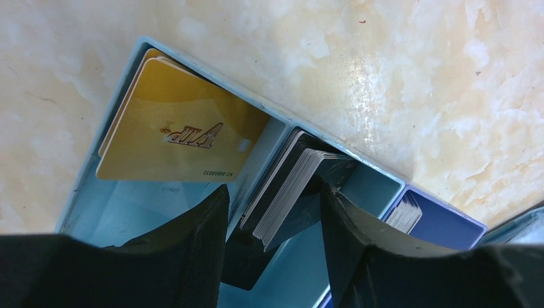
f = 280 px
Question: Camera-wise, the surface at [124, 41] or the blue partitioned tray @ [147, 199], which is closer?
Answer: The nearer one is the surface at [124, 41].

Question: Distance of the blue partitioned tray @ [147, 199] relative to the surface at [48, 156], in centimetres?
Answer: Roughly 7.1 centimetres in a straight line.

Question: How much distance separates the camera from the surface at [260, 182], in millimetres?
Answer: I'd say 138 millimetres.

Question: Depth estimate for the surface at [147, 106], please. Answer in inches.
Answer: The depth is 4.5 inches.

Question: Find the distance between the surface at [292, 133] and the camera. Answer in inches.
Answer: 5.4 inches or so.

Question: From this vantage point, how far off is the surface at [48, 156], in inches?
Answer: Its depth is about 7.4 inches.

